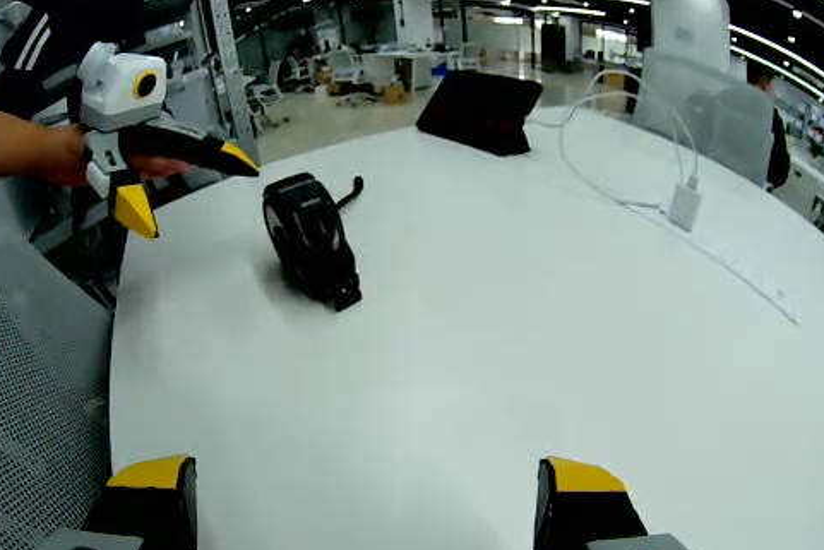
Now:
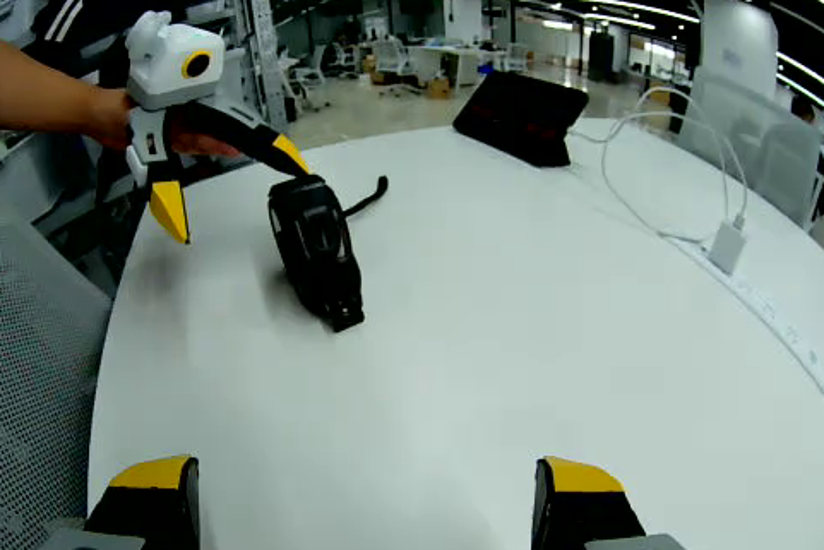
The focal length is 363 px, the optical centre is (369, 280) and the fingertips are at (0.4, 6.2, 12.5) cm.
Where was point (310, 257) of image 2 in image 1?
[310, 244]
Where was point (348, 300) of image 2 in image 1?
[345, 281]
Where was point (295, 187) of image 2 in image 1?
[288, 185]
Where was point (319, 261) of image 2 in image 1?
[316, 248]
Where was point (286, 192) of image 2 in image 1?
[280, 190]
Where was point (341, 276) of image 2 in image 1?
[337, 261]
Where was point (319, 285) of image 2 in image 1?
[318, 269]
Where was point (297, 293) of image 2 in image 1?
[293, 283]
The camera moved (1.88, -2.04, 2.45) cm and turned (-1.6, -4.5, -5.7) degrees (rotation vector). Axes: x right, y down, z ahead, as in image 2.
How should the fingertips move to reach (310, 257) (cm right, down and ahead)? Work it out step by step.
Match in image 1: (310, 244)
Lens distortion: small
With the camera's turn undone = (310, 244) rotated by (1.6, 4.5, 5.7) degrees = (343, 230)
Shift in x = 343 - 310 = 33 px
Pixels from centre = 343 - 369 = -26 px
Depth = (focal length · move right - pixels from centre · move ahead) / shift = (363 · 1.88 - (-26) · 2.45) / 33 = (682.44 - (-63.7)) / 33 = 746.14 / 33 = 22.6 cm
Right of the camera = (x - centre x) · depth / focal length = (310 - 369) · 22.6 / 363 = -3.7 cm
Down from the camera = (y - centre y) · depth / focal length = (257 - 280) · 22.6 / 363 = -1.4 cm
Offset = (right, down, depth) - fingertips = (-3.7, -1.4, 22.6) - (0.4, 6.2, 12.5) = (-4.1, -7.6, 10.1) cm
If I closed now, would that point be between the fingertips? no
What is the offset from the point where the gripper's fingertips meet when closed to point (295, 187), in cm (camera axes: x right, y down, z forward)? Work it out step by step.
Match in image 1: (288, 185)
Lens distortion: small
With the camera's turn undone = (288, 185) rotated by (1.6, 4.5, 5.7) degrees = (327, 169)
Shift in x = 327 - 295 = 32 px
Pixels from centre = 327 - 369 = -42 px
Depth = (focal length · move right - pixels from centre · move ahead) / shift = (363 · 1.88 - (-42) · 2.45) / 32 = (682.44 - (-102.9)) / 32 = 785.34 / 32 = 24.5 cm
Right of the camera ≈ -5.2 cm
Down from the camera ≈ -6.5 cm
Offset = (right, down, depth) - fingertips = (-5.2, -6.5, 24.5) - (0.4, 6.2, 12.5) = (-5.6, -12.7, 12.0) cm
If I closed now, would that point be between the fingertips? no
